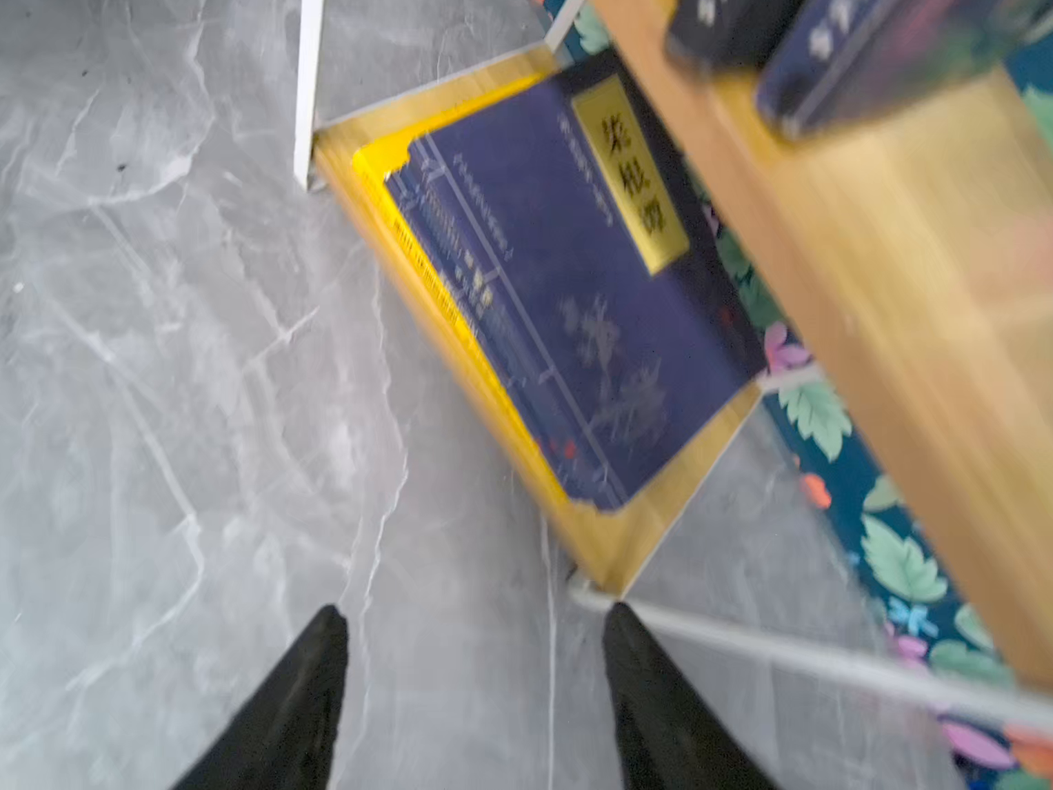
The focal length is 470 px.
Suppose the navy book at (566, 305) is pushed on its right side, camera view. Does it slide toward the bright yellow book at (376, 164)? yes
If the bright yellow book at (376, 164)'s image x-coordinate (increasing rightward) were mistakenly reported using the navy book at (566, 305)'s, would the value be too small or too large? too large
